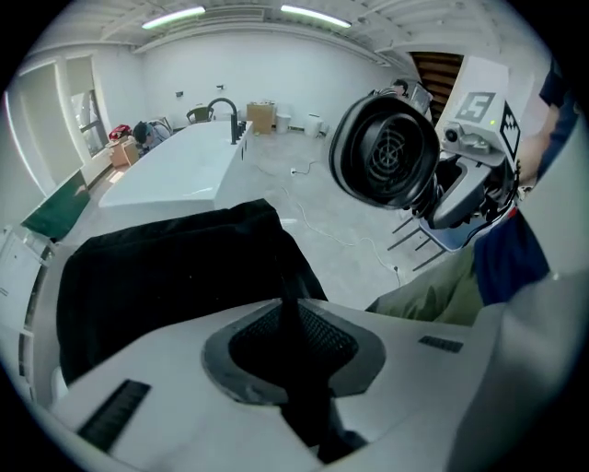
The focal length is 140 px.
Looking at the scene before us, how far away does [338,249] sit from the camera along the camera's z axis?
117.0cm

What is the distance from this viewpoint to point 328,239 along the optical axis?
1222 millimetres

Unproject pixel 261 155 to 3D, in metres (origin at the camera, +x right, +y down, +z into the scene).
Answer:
(-0.507, -1.296, 2.128)

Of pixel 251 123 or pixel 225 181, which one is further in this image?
pixel 251 123

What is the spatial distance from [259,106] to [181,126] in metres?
2.46

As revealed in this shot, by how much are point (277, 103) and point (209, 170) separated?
3922 mm

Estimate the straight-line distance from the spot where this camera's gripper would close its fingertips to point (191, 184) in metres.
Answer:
0.64

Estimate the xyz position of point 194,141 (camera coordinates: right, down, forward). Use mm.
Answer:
(-747, -699, 822)

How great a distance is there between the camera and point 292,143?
2708 millimetres

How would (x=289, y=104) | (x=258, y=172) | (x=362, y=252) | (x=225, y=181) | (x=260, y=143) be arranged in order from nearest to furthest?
(x=225, y=181) < (x=362, y=252) < (x=258, y=172) < (x=260, y=143) < (x=289, y=104)

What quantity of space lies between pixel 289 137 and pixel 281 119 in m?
0.62

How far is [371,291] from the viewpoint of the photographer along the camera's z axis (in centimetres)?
96.6

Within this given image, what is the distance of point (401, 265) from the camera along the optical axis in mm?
1156

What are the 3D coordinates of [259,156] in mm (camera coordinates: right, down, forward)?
(-528, -1259, 2093)

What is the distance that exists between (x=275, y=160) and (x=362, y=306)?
7.155 ft

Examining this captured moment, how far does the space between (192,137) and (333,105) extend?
407.8cm

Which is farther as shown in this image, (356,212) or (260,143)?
(260,143)

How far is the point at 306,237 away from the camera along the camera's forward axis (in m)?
1.20

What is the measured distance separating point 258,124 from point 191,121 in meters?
1.48

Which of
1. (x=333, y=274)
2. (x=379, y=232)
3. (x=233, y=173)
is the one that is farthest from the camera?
(x=379, y=232)

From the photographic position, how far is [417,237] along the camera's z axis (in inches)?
56.57

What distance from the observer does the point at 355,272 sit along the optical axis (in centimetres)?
105.6

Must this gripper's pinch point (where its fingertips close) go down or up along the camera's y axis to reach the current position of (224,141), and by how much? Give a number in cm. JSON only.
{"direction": "up", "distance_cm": 71.3}

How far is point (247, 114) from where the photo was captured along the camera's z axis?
251.2 centimetres

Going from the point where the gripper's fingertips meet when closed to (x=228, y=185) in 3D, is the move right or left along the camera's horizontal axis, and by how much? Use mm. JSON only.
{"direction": "left", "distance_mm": 329}

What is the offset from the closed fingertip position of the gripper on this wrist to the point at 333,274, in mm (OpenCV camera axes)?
(313, 269, 916)

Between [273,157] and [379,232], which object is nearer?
[379,232]
